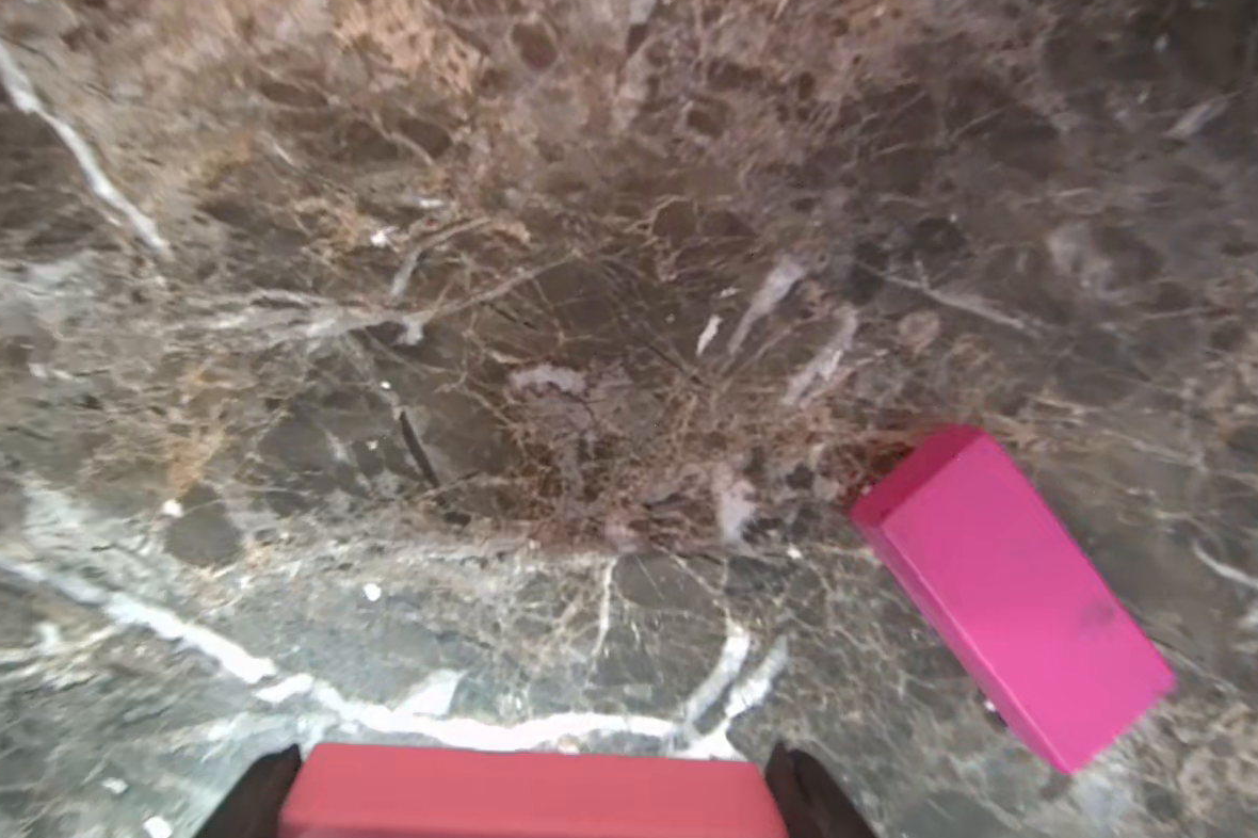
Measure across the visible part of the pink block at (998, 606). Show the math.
Real size ~ 3.1 cm
Endpoints: (948, 645), (1077, 547)
Size in the image = sqrt((1077 - 948)**2 + (645 - 547)**2) = 162 px
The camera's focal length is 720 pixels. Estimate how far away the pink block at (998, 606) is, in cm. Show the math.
Depth = focal length * real size / size in the image = 720 * 3.1 / 162 = 13.8 cm
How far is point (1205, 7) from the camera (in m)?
0.15
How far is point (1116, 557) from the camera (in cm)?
15.5
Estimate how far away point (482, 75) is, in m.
0.15
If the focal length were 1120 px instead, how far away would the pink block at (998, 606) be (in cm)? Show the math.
Depth = focal length * real size / size in the image = 1120 * 3.1 / 162 = 21.4 cm
